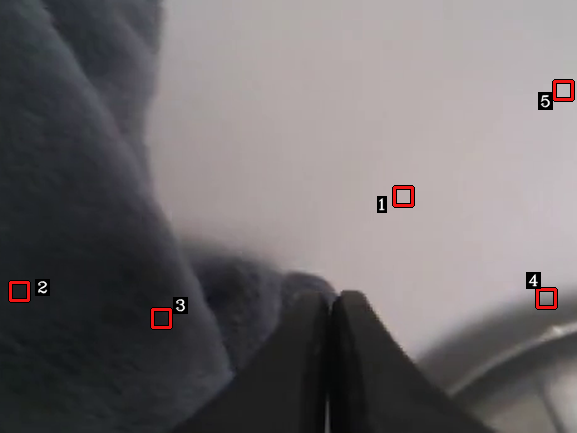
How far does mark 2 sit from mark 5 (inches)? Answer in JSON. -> {"result_in": 7.3}
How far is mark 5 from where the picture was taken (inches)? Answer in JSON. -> {"result_in": 8.6}
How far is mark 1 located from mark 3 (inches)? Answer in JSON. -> {"result_in": 4.1}
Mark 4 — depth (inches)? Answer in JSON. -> {"result_in": 8.8}
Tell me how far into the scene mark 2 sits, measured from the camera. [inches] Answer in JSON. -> {"result_in": 5.8}
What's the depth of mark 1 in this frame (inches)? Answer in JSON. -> {"result_in": 8.7}
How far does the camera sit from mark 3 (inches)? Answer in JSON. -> {"result_in": 6.1}
